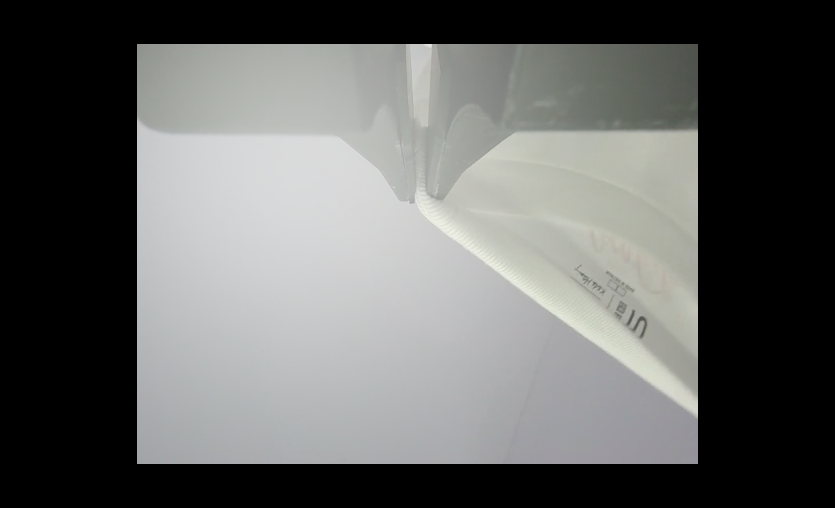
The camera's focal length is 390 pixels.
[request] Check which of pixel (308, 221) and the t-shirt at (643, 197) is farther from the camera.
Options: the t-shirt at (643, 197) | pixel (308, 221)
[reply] pixel (308, 221)
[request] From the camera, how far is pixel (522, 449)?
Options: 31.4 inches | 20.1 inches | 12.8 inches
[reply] 31.4 inches
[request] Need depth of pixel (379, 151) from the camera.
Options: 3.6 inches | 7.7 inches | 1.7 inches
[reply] 3.6 inches
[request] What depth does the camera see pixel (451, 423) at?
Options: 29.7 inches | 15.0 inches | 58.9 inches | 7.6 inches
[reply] 29.7 inches
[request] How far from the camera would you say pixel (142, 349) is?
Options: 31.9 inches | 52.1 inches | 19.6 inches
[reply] 19.6 inches
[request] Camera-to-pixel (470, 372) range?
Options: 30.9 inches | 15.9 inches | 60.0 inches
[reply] 30.9 inches
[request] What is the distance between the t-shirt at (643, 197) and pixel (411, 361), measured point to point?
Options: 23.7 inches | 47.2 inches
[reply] 23.7 inches
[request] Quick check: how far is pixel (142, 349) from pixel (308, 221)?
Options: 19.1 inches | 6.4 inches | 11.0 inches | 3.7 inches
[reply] 11.0 inches
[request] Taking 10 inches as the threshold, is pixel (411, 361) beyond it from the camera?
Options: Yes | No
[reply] Yes
